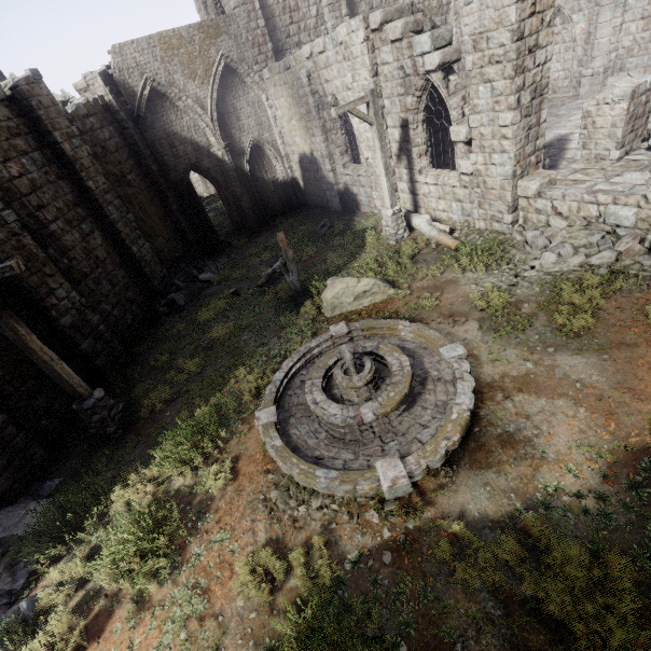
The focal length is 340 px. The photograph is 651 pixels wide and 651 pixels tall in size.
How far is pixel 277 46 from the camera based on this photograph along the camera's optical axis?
19062mm

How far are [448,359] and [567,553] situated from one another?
3.29 meters

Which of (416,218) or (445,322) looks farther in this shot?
(416,218)

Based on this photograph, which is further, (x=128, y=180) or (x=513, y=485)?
(x=128, y=180)

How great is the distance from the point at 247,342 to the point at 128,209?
960cm

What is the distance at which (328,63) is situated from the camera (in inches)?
549

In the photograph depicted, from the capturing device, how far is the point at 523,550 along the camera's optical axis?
4257mm

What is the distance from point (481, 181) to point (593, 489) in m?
8.76

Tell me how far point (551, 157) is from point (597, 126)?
199 cm

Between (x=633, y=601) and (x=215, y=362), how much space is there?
9.53m

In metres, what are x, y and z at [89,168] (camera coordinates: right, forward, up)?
(-8.84, 13.11, 5.87)

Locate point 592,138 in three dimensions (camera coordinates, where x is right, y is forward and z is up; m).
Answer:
(9.02, 11.72, 6.30)

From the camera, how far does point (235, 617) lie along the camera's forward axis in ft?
15.3

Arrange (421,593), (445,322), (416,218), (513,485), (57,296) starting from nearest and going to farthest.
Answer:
1. (421,593)
2. (513,485)
3. (445,322)
4. (57,296)
5. (416,218)

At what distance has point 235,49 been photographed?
58.8ft

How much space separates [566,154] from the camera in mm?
13213

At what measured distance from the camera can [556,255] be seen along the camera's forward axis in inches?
327

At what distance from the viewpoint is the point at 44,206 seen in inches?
444

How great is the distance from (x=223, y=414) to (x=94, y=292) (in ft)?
25.9

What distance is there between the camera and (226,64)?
17969mm

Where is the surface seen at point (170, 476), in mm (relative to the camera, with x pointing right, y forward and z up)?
(-3223, 7154, -3167)

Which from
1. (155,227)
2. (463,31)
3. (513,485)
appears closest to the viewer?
(513,485)

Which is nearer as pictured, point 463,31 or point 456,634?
point 456,634
